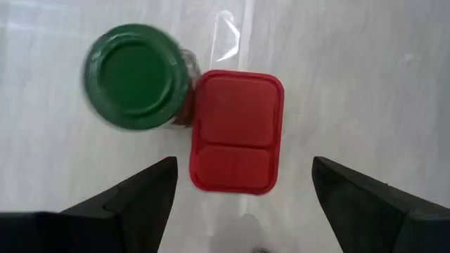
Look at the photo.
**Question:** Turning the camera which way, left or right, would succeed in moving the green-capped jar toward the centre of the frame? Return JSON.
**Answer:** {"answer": "left"}

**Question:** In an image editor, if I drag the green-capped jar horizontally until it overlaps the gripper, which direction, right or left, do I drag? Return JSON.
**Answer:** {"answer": "right"}

